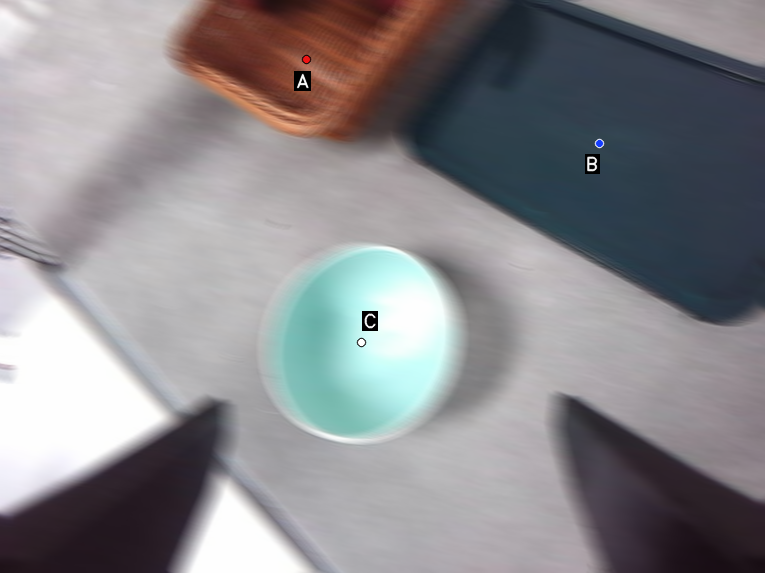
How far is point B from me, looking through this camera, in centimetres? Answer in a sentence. Along the camera's viewing axis, point B is 36.5 centimetres out.
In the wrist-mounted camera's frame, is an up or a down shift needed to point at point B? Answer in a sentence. In the wrist camera frame, the gripper points at point B by going up.
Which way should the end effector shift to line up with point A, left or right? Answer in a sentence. Relative to my fingers, point A is on my left.
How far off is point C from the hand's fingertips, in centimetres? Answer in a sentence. Point C sits 25.2 centimetres from the gripper's fingertips.
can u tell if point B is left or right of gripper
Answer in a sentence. To grasp point B, the jaws have to slide right.
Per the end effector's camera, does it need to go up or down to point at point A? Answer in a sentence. In this camera frame, the fingers aim at point A once they move up.
